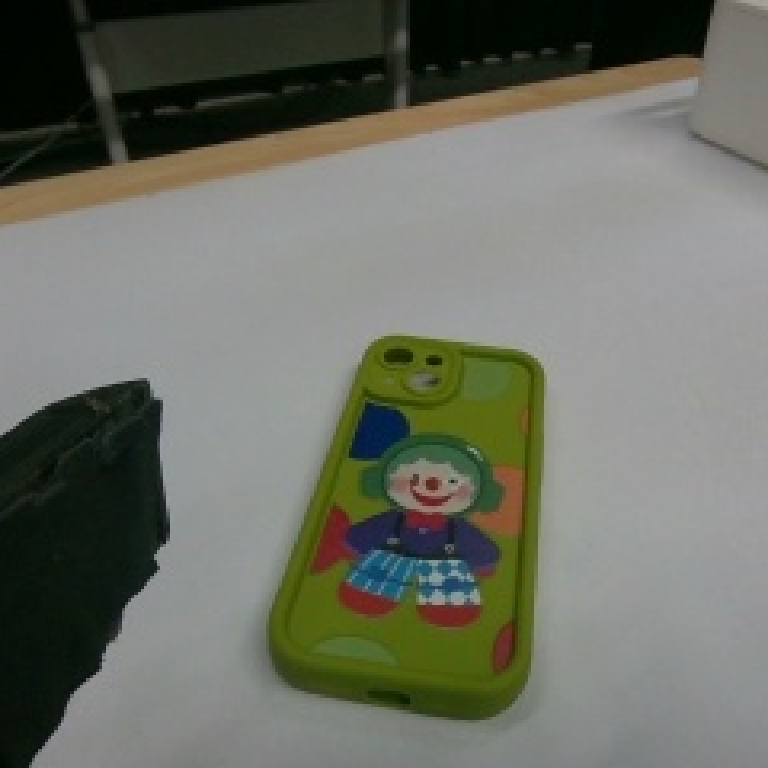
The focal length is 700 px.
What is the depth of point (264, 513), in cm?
24.0
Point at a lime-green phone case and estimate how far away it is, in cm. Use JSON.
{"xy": [401, 625], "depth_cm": 19.8}
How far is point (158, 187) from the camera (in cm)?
45.5
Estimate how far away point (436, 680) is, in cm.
18.6
